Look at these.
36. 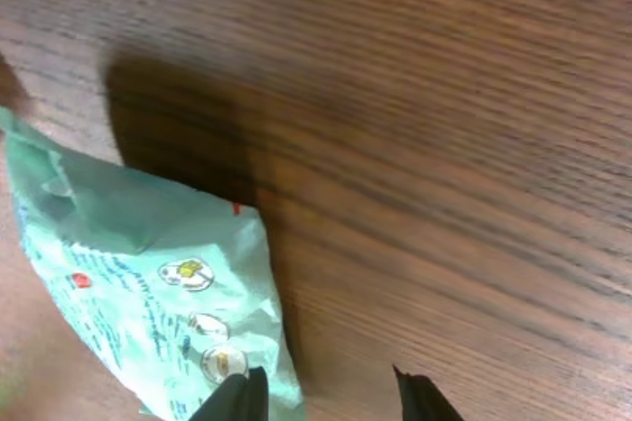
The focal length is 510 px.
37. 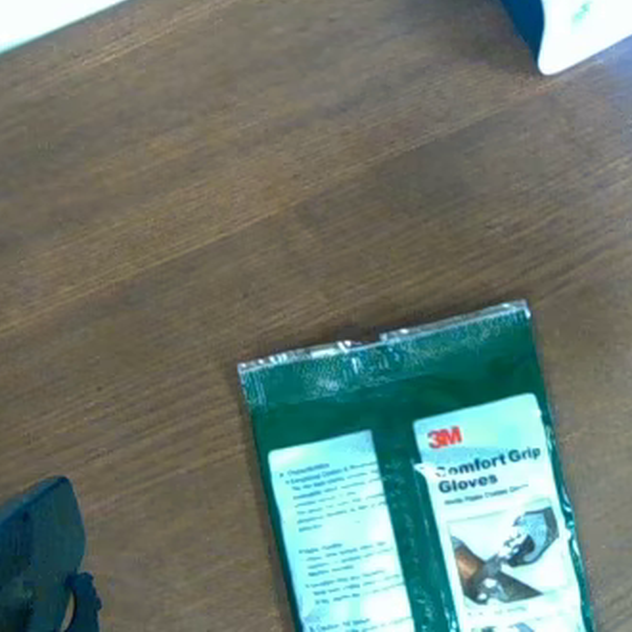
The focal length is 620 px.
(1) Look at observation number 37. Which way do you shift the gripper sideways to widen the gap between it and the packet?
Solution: left
